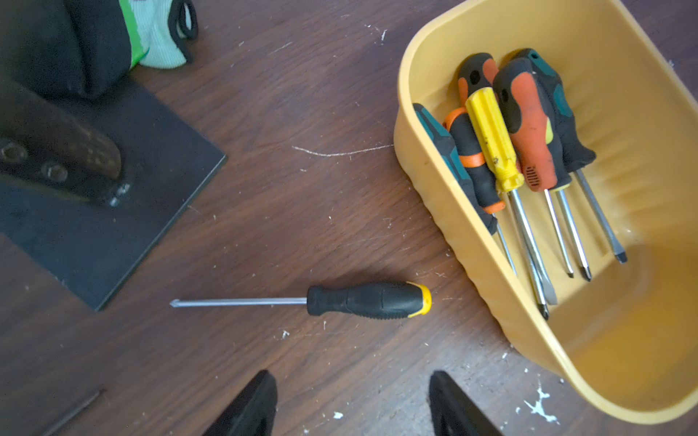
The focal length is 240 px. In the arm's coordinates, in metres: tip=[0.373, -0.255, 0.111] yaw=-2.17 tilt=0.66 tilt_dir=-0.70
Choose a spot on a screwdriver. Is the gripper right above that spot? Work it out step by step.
Screwdriver: at (379, 300)
Spot straight below the gripper: (340, 331)
Error right in the image ≈ 0.025 m
Error up in the image ≈ 0.022 m
Image right, in the arm's axes = (cos(yaw), sin(yaw)) = (cos(-2.17), sin(-2.17)) = (-0.564, -0.826)
Image up, in the arm's axes = (-sin(yaw), cos(yaw)) = (0.826, -0.564)
Move = error right × image right + error up × image up = 0.025 × (-0.564, -0.826) + 0.022 × (0.826, -0.564) = (0.004, -0.033) m
Target = tip + move = (0.373, -0.255) + (0.004, -0.033) = (0.377, -0.288) m
Distance to move = √(0.004² + (-0.033)²) = 0.033 m
Lined up (within 0.02 m)? 0.033 ≥ 0.02, so no
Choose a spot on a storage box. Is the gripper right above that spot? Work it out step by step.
Storage box: at (616, 341)
Spot straight below the gripper: (340, 331)
Error right in the image ≈ 0.200 m
Error up in the image ≈ -0.006 m
Image right, in the arm's axes = (cos(yaw), sin(yaw)) = (cos(-2.17), sin(-2.17)) = (-0.564, -0.826)
Image up, in the arm's axes = (-sin(yaw), cos(yaw)) = (0.826, -0.564)
Move = error right × image right + error up × image up = 0.200 × (-0.564, -0.826) + (-0.006) × (0.826, -0.564) = (-0.118, -0.162) m
Target = tip + move = (0.373, -0.255) + (-0.118, -0.162) = (0.255, -0.417) m
Distance to move = √((-0.118)² + (-0.162)²) = 0.200 m
Lined up (within 0.02 m)? 0.200 ≥ 0.02, so no
